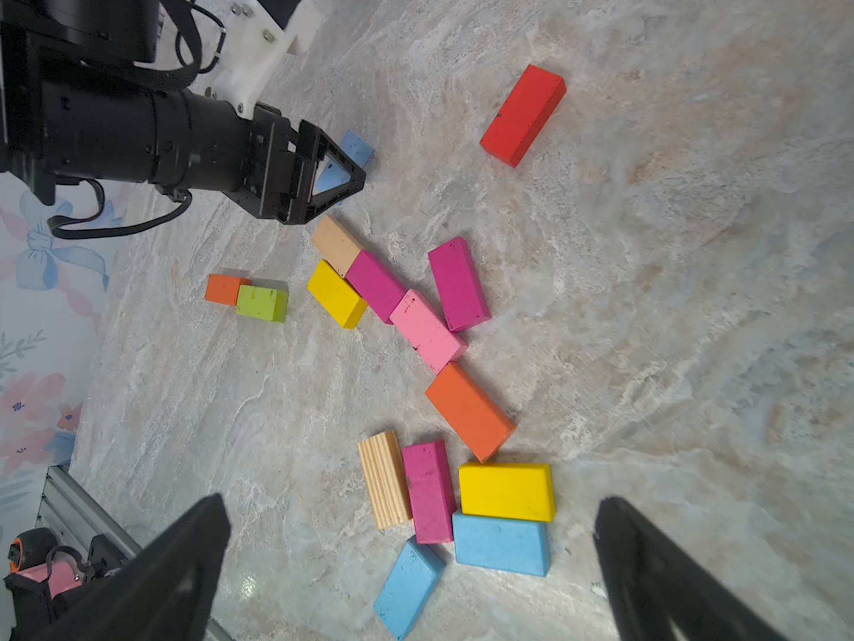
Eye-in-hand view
forward end effector travel left to the pink block near column 433, row 341 = 184mm.
finger-to-orange block near column 475, row 418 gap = 176mm.
TCP lateral offset to the pink block near column 433, row 341 = Right: 9mm.
in-plane offset from the tool axis to the light-blue block near column 417, row 568 = Left: 2mm; down: 191mm.
tool tip to the light-blue block near column 417, row 568 along axis = 102mm.
